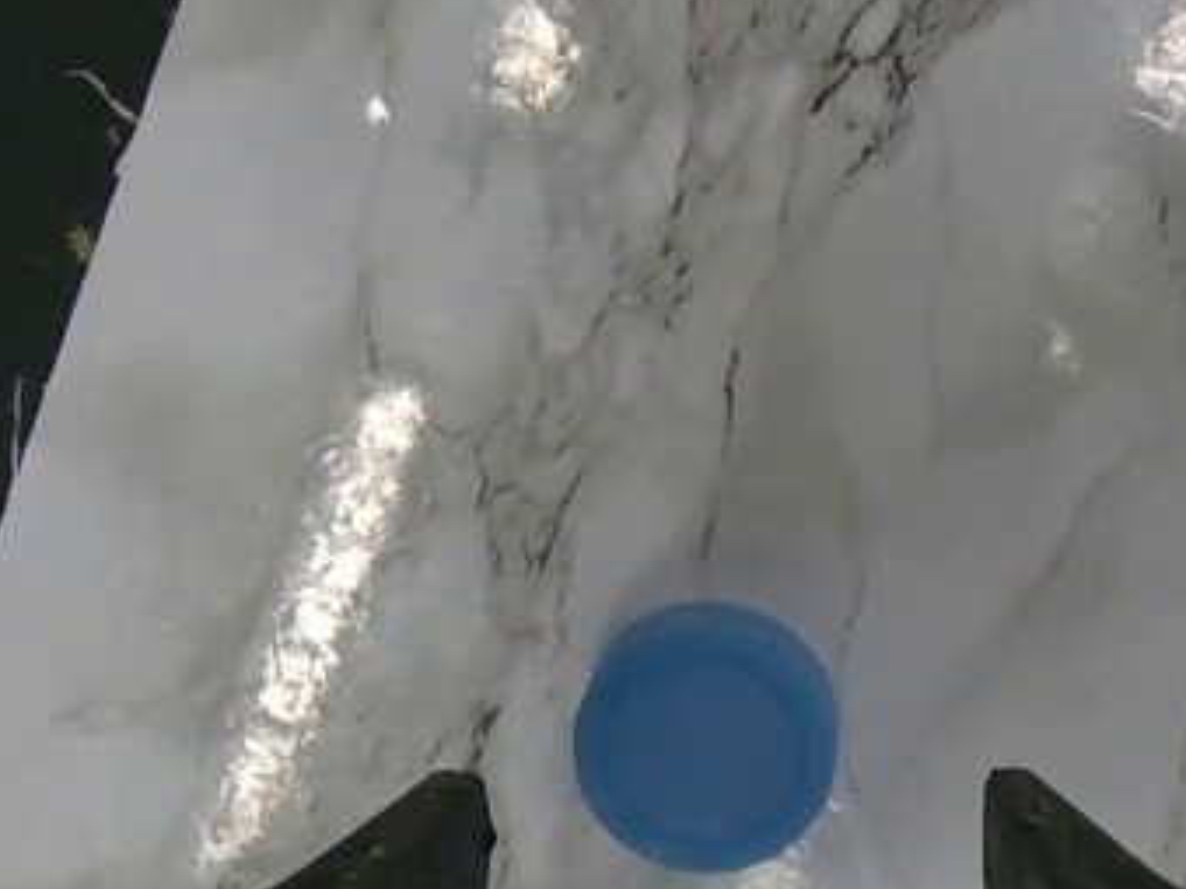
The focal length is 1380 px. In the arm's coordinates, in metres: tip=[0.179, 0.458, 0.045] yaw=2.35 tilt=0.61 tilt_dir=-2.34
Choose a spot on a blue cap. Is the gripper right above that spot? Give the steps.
Blue cap: pixel (711, 733)
Spot straight below the gripper: (737, 750)
Offset right in the picture: about -0.003 m
Offset up in the picture: about 0.003 m
Picture right, in the arm's axes = (cos(yaw), sin(yaw)) = (cos(2.35), sin(2.35)) = (-0.703, 0.711)
Picture up, in the arm's axes = (-sin(yaw), cos(yaw)) = (-0.711, -0.703)
Move = offset right * picture right + offset up * picture up = -0.003 * (-0.703, 0.711) + 0.003 * (-0.711, -0.703) = (0.000, -0.004) m
Target = tip + move = (0.179, 0.458) + (0.000, -0.004) = (0.179, 0.454) m
Length of the move = sqrt(0.000^2 + (-0.004)^2) = 0.004 m
Lined up (within 0.02 m)? 0.004 < 0.02, so yes
